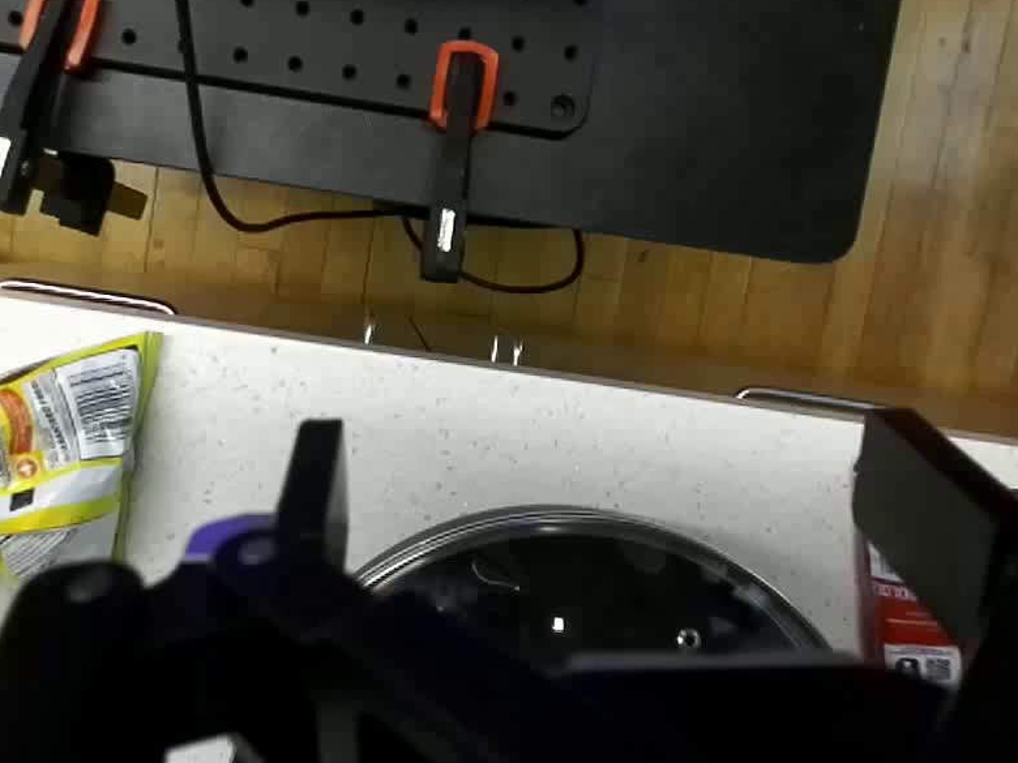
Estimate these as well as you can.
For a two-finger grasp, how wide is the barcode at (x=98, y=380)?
2.6 centimetres
